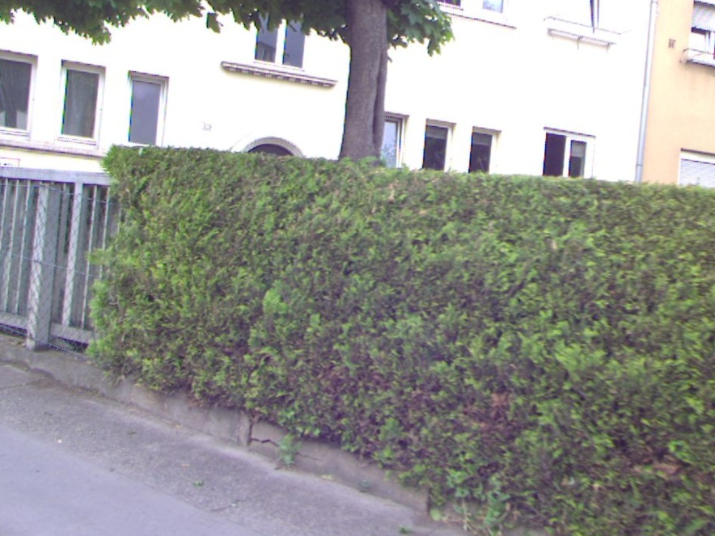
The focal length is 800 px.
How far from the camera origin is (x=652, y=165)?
14452 mm

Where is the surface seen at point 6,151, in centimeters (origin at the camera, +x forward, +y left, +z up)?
(1120, 467, 152)

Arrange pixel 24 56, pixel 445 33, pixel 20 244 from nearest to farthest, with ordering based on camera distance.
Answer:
pixel 445 33 < pixel 20 244 < pixel 24 56

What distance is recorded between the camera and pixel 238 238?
14.5ft

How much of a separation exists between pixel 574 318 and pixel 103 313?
312 cm

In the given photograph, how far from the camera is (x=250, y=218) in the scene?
4.37 m

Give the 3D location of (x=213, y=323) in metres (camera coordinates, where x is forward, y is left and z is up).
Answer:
(4.46, 0.77, -0.29)

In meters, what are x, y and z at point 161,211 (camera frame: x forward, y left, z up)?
(4.76, 1.12, 0.32)

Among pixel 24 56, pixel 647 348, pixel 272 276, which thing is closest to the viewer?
pixel 647 348

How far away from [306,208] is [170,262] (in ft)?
3.15

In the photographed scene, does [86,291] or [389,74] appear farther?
[86,291]

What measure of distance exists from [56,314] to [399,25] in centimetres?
304

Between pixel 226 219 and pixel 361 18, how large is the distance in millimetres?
1293

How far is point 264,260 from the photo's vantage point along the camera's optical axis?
4.30m

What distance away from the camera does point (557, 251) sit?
3328 millimetres

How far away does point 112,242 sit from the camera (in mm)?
5229

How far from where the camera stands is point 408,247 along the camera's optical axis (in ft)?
12.3

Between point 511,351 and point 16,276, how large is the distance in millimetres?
4201

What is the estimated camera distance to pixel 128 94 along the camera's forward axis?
11.7m

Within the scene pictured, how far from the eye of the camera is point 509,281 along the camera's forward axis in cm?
346

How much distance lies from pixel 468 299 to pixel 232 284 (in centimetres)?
142

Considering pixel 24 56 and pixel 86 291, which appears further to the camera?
pixel 24 56

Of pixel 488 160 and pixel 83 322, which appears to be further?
pixel 488 160
